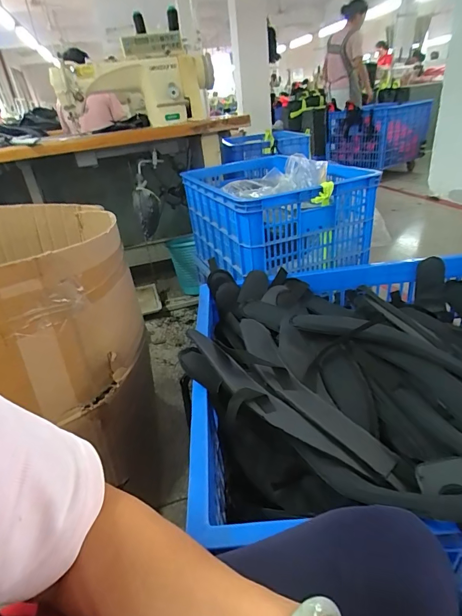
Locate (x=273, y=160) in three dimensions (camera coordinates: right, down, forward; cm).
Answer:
(15.8, -54.6, 134.2)

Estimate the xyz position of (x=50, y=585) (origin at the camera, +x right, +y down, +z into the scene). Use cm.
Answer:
(-13.3, 20.4, 26.8)

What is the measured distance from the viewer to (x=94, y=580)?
26.8 centimetres

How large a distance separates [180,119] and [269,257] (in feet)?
2.443

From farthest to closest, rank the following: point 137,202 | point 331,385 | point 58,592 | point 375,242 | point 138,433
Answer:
point 375,242
point 137,202
point 138,433
point 331,385
point 58,592

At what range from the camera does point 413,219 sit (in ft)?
7.868

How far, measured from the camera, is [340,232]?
99.0 centimetres

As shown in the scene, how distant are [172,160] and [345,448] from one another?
1.388 metres

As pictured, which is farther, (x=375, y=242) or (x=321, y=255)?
(x=375, y=242)

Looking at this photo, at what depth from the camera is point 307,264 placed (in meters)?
1.003

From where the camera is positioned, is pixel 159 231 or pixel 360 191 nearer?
pixel 360 191

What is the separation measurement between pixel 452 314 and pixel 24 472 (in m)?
0.989

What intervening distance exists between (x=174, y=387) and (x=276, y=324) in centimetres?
55.6

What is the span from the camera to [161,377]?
1.278m

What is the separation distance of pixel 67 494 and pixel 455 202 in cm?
283.9

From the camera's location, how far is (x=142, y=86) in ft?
4.356

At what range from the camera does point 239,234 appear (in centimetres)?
94.4

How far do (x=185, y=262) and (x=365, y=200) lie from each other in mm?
838

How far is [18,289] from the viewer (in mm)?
511

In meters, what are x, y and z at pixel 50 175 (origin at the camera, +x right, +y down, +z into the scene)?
(-0.878, -0.646, 1.773)

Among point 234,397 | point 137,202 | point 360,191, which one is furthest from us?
point 137,202

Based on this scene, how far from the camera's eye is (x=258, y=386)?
0.581 metres
